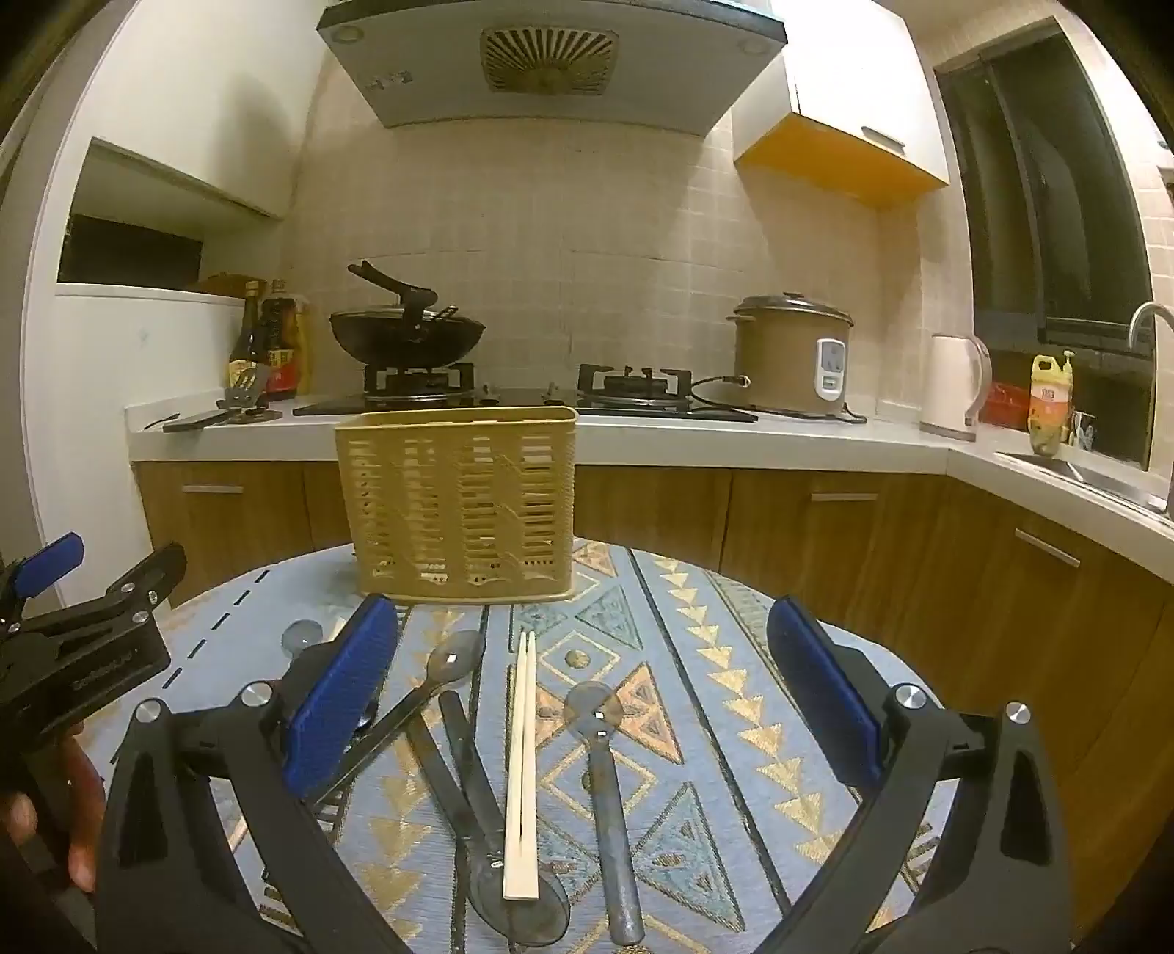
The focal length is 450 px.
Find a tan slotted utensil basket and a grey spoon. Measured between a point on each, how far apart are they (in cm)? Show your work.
Tan slotted utensil basket: pixel (458, 498), depth: about 32.4 cm
Grey spoon: pixel (593, 710), depth: about 24.0 cm
Offset in the image plane: about 15.6 cm
Depth offset = 32.4 - 24.0 = 8.4 cm
Total distance = sqrt(offset in the image plane^2 + depth offset^2) = sqrt(15.6^2 + 8.4^2) = 17.7 cm
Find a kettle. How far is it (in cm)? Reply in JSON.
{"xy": [955, 389], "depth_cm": 76.2}
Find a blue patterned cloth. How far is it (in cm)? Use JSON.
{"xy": [735, 806], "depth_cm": 16.8}
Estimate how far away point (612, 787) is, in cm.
18.6
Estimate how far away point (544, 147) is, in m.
0.95
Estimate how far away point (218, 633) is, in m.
0.26
